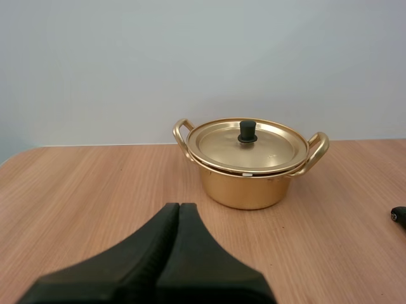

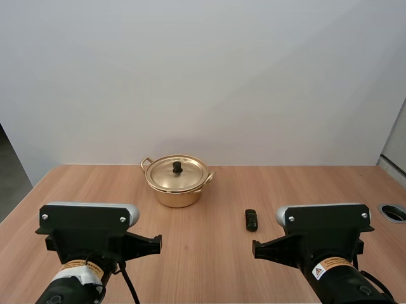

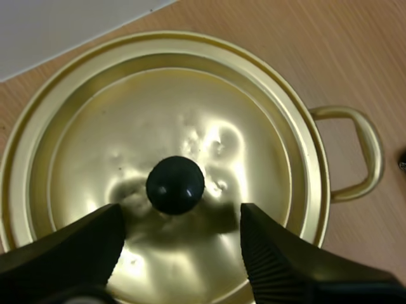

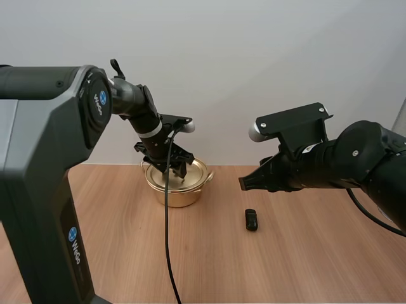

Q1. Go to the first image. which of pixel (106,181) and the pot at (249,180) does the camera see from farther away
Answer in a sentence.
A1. Depth comparison of pixel (106,181) and the pot at (249,180): the farther is pixel (106,181).

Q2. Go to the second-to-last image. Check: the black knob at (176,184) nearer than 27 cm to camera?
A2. yes

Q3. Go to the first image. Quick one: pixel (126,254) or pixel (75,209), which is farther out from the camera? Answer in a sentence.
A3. Seen from the camera, of pixel (75,209) and pixel (126,254) the further one is pixel (75,209).

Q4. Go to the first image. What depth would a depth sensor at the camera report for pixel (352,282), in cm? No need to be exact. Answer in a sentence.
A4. The camera sees pixel (352,282) at a depth of 24 cm.

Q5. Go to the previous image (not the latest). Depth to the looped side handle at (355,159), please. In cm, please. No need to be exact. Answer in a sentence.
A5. From the lens, the looped side handle at (355,159) is about 22 cm away.

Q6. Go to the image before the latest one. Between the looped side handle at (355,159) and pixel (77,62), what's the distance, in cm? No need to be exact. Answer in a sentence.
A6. The distance of the looped side handle at (355,159) from pixel (77,62) is about 23 cm.

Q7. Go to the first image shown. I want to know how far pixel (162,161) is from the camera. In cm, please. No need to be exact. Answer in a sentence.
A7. The z-distance from the camera to pixel (162,161) is 45 cm.

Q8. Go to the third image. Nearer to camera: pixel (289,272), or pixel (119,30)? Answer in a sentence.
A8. Of pixel (289,272) and pixel (119,30), the lower depth value goes to pixel (289,272).

